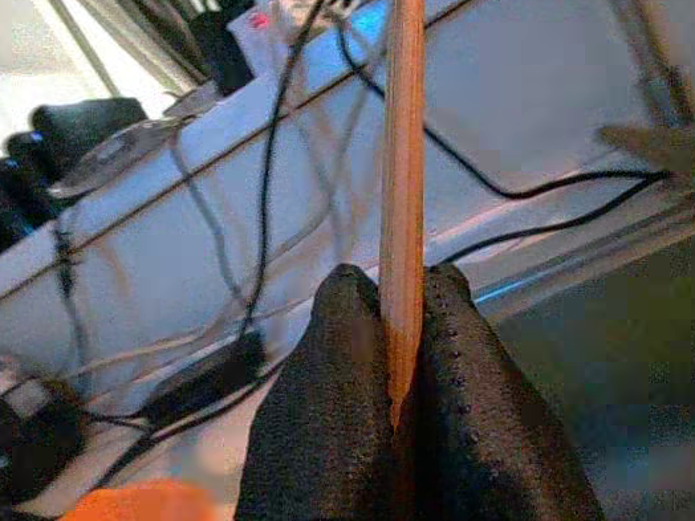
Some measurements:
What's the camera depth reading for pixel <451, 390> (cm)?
approx. 6.5cm
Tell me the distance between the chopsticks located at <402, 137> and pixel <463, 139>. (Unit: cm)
approx. 35.9cm
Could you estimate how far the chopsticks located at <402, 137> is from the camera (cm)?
approx. 9.0cm
